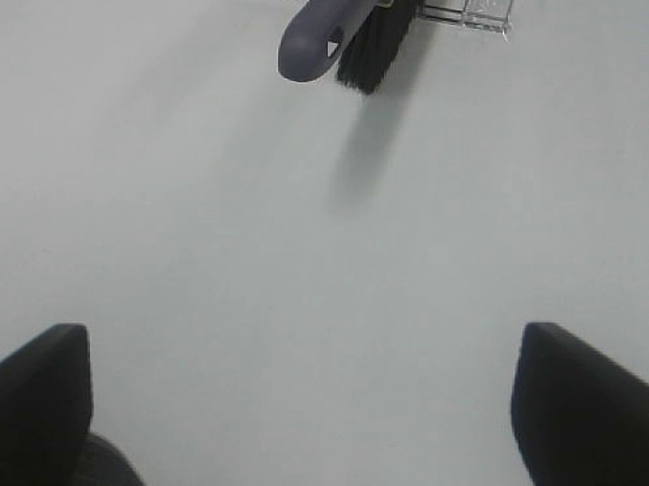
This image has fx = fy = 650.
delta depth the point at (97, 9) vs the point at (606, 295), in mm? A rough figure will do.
121 millimetres.
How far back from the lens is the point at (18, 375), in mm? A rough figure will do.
94 millimetres.
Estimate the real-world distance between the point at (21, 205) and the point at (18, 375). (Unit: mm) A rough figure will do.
352 millimetres.
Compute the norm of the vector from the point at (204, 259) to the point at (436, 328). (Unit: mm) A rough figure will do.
145 millimetres.
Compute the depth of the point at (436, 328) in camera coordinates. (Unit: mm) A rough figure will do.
385 millimetres.
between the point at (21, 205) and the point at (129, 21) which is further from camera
The point at (129, 21).
